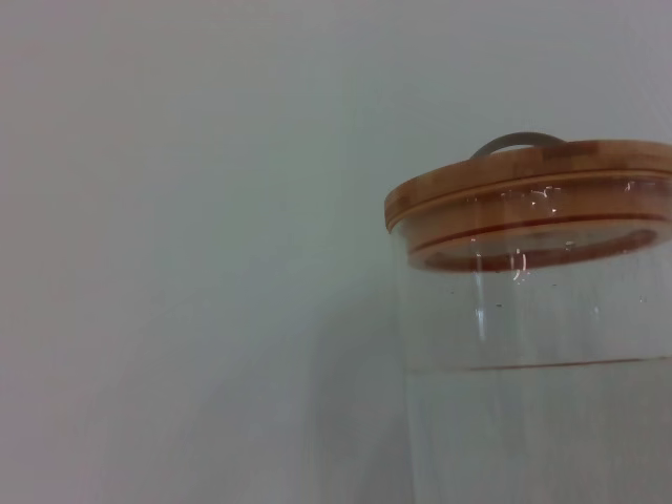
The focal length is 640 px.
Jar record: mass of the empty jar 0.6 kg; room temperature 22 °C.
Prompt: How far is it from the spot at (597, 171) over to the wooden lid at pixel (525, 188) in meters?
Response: Best guess: 0.029 m.

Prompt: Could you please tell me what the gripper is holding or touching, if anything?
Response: No gripper is visible in the photo, and nothing can be seen being held or touched.

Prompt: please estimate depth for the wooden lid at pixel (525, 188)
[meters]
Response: The depth is 0.269 m.

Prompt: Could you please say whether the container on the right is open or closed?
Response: The container is closed, with its lid on top.

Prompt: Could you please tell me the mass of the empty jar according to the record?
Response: 0.6 kg

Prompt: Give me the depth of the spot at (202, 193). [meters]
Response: About 0.437 m from the camera.

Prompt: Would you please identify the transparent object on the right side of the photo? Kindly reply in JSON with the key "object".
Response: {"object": "glass jar"}

